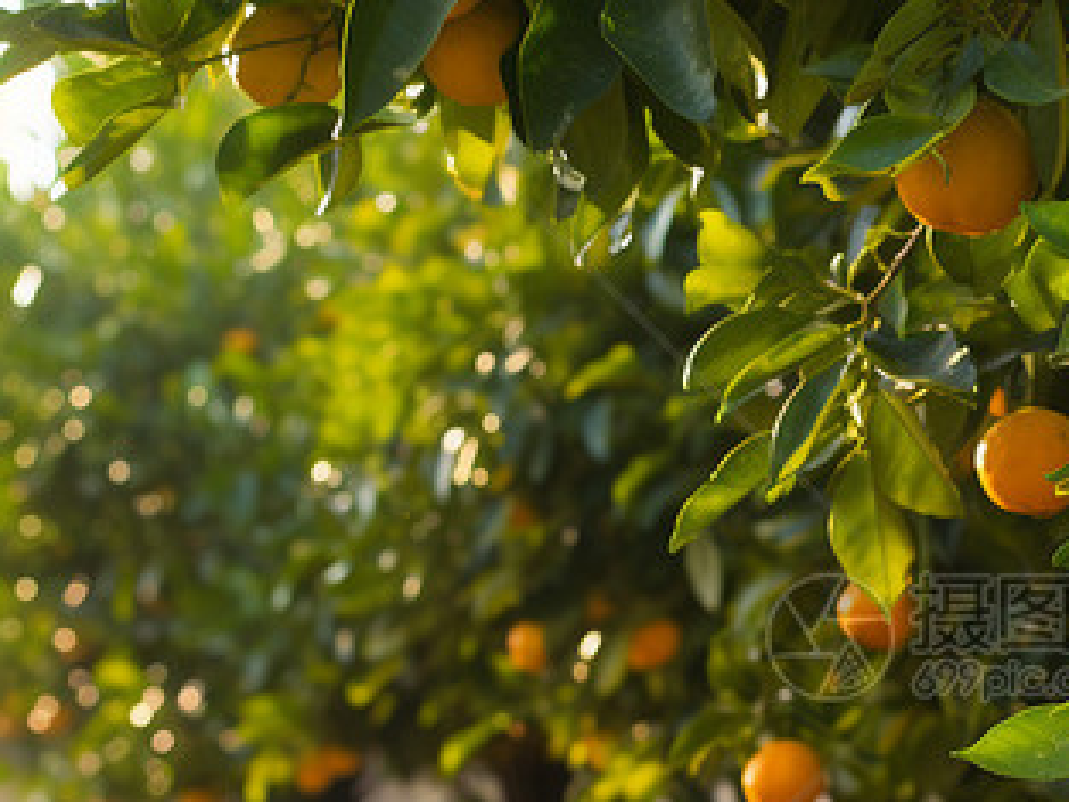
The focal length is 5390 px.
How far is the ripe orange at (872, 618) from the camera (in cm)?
309.5
